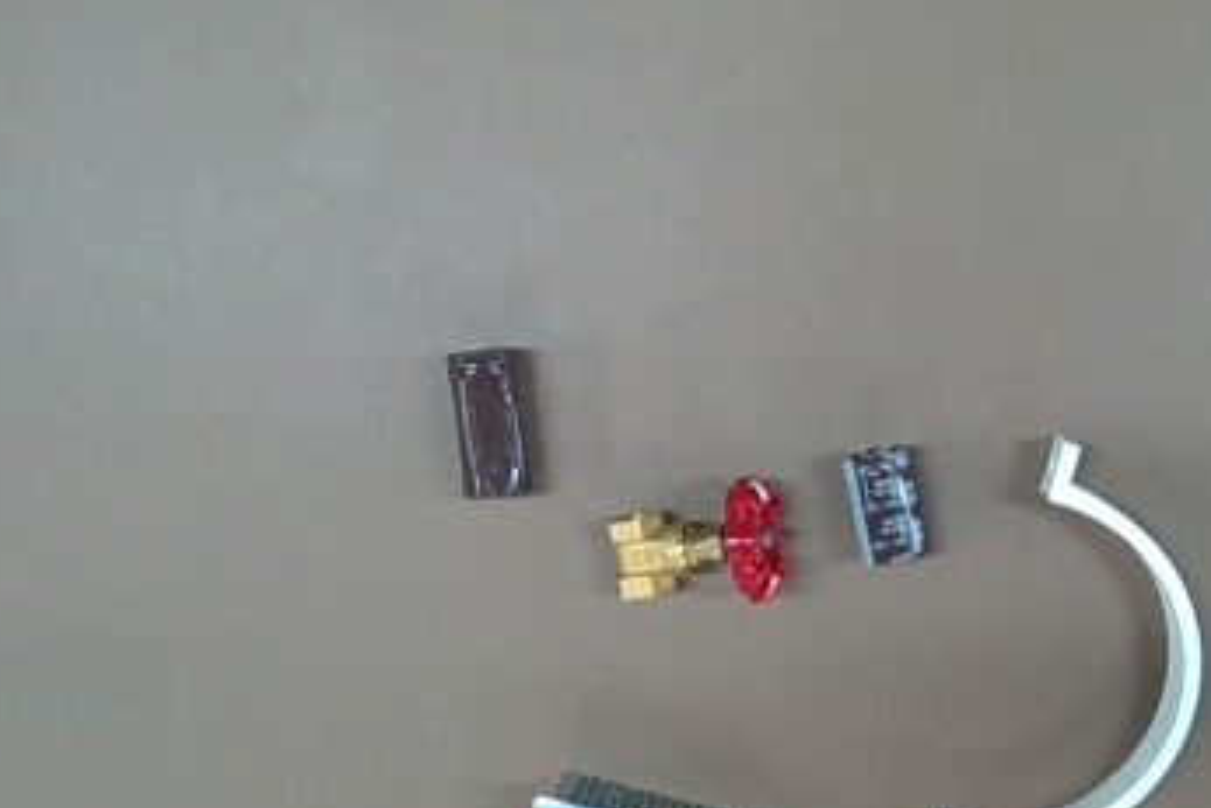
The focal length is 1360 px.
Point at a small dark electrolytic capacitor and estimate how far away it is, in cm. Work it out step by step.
Pixel: (887, 498)
Edge pixels: (877, 450), (894, 564)
Apparent span = √((894 - 877)² + (564 - 450)²) = 115 px
Actual span ≈ 4.8 cm
Depth = focal length · actual span / apparent span = 1360 · 4.8 / 115 = 56.8 cm
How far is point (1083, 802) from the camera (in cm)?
60.1
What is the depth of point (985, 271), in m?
0.57
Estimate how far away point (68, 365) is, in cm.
58.2
